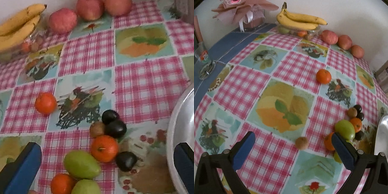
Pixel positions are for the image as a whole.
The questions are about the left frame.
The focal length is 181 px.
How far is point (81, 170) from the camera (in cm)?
20.9
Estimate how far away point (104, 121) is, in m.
0.258
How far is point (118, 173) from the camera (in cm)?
22.3
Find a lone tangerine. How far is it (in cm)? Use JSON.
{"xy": [46, 103], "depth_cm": 29.8}
